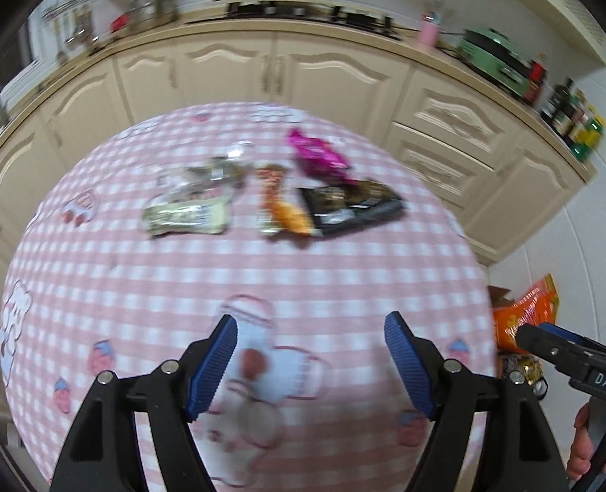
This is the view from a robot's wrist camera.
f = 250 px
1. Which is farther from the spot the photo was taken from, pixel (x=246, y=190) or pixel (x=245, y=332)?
Of pixel (x=246, y=190) and pixel (x=245, y=332), the more remote from the camera is pixel (x=246, y=190).
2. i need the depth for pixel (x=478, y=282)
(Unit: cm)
From the viewpoint of this photo, pixel (x=478, y=282) is 18.6 cm away.
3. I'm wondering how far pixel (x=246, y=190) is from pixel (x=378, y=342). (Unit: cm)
The real-world distance between pixel (x=378, y=342) and pixel (x=246, y=190) is approximately 16.7 cm.
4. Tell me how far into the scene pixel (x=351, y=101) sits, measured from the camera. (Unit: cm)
From the lens, pixel (x=351, y=101) is about 65.6 cm away.
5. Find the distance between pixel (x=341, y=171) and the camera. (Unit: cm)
As far as I can tell, pixel (x=341, y=171) is 20.0 cm from the camera.
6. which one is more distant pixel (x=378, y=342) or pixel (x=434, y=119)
Between pixel (x=378, y=342) and pixel (x=434, y=119), the object deeper in the scene is pixel (x=434, y=119).
